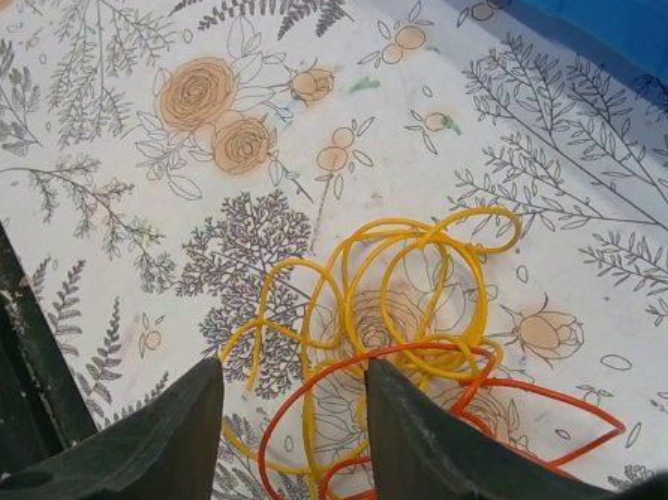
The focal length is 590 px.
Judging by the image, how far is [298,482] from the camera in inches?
7.60

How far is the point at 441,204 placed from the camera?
21.9 centimetres

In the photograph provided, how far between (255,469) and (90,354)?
0.089 meters

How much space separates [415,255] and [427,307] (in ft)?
0.067

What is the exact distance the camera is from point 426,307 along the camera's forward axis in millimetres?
205

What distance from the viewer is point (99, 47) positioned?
1.002ft

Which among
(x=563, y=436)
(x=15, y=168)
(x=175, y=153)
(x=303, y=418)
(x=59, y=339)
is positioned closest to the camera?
(x=563, y=436)

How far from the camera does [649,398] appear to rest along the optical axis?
0.577 feet

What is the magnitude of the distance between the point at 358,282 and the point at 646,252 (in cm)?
9.2

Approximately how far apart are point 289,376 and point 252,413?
1.9cm

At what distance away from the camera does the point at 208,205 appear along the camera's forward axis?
0.811 feet

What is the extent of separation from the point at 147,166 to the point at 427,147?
125 mm

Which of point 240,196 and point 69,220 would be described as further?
point 69,220

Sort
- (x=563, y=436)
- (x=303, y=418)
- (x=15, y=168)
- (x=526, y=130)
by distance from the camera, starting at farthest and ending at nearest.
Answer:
(x=15, y=168) → (x=526, y=130) → (x=303, y=418) → (x=563, y=436)

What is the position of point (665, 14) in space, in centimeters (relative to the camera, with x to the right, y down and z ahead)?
(8.9, -6.3, 16.8)

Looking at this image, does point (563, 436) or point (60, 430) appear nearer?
point (563, 436)

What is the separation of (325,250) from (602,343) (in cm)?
9.9

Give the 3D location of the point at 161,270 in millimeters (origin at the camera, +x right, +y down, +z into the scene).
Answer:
(-72, 9, 242)

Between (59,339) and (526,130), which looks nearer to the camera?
(526,130)

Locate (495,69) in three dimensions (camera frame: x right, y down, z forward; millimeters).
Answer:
(61, -68, 234)

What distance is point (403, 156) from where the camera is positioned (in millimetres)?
231

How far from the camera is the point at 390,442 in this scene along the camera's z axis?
110 millimetres

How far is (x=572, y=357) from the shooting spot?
0.611ft
